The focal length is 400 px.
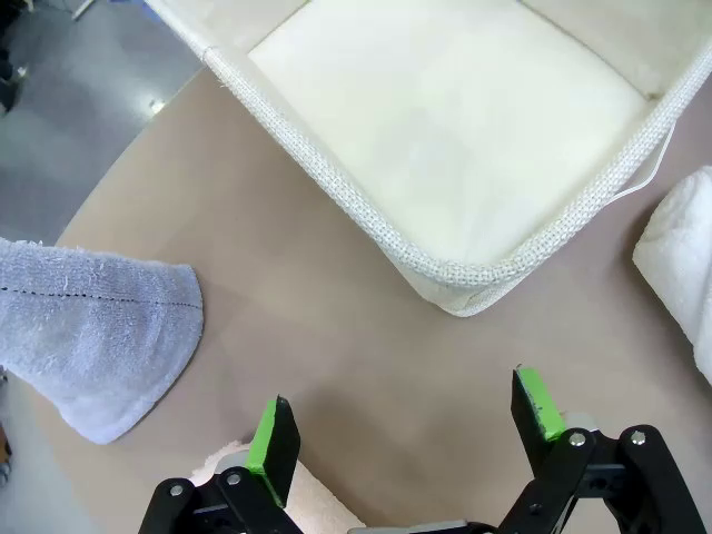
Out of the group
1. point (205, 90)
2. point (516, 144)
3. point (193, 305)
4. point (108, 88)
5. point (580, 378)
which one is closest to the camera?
point (580, 378)

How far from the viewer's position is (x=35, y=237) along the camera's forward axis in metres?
1.615

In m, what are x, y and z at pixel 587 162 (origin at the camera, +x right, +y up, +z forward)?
(0.151, 0.071, 0.225)

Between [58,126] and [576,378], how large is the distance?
249.5 centimetres

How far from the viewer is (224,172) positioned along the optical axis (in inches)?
11.44

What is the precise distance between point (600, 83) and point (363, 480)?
0.317 meters

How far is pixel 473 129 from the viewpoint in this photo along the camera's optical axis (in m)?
0.246

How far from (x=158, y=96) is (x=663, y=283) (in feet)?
6.112

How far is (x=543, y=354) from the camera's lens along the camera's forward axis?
224 millimetres

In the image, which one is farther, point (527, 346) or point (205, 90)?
point (205, 90)

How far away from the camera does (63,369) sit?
18.4 cm

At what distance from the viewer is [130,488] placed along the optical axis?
282 millimetres

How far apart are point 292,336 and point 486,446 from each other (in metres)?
0.145

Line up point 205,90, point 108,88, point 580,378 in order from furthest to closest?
point 108,88 > point 205,90 > point 580,378

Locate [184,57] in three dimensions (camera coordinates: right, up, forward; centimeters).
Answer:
(-76.4, 96.3, 151.6)

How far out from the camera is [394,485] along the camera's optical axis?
9.25 inches

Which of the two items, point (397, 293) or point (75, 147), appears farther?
point (75, 147)

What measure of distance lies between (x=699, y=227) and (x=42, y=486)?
0.626m

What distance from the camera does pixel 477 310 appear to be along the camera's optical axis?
0.767 ft

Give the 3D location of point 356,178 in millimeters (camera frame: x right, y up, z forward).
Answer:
(1, 62, 262)

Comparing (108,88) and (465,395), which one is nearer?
(465,395)

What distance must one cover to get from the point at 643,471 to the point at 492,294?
0.160 m

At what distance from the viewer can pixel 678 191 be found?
0.579ft
